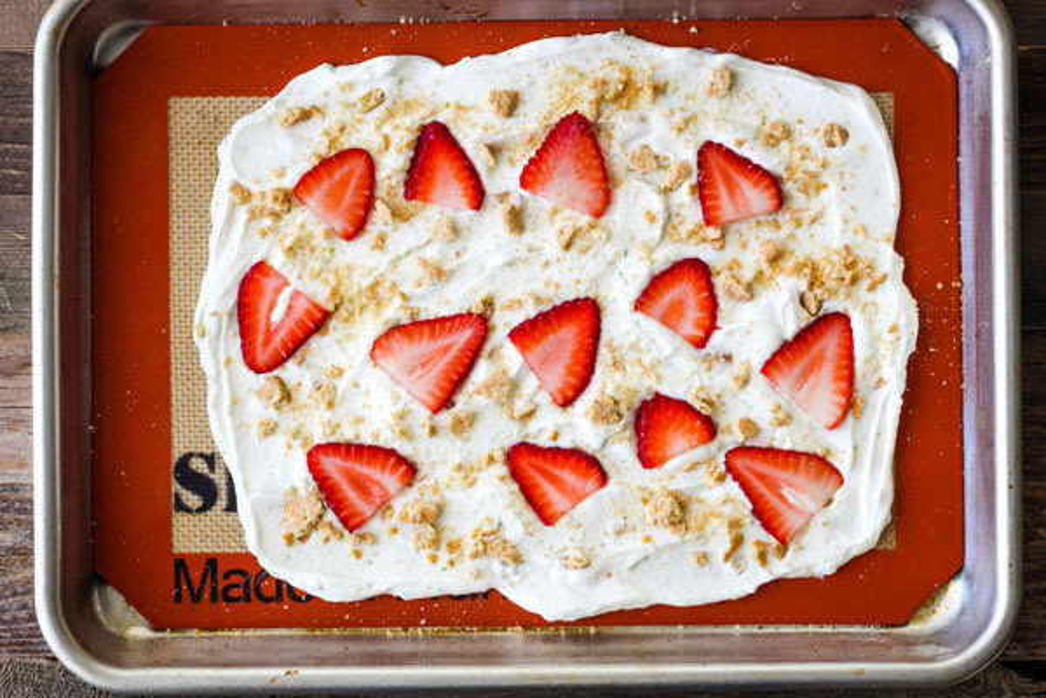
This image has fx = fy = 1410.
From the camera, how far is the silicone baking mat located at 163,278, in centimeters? about 48.9 cm
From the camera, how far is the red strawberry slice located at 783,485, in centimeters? about 48.2 cm
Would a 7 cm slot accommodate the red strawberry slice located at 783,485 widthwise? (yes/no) yes
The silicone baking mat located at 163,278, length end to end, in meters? about 0.298 m
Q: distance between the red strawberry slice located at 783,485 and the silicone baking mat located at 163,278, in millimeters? about 226 mm
